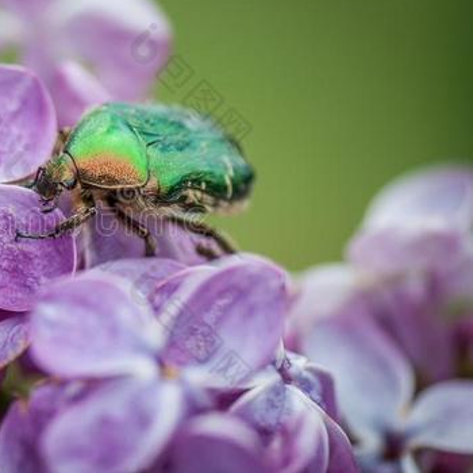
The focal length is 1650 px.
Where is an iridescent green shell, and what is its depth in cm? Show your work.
Pixel: (161, 153)
Edges: (72, 133), (253, 175)
Span in the image = √((253 - 72)² + (175 - 133)²) = 186 px
Actual span ≈ 1.4 cm
Distance = focal length × actual span / span in the image = 1650 × 1.4 / 186 = 12.4 cm
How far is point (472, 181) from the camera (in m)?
0.160
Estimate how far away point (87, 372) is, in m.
0.103
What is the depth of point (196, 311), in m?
0.108
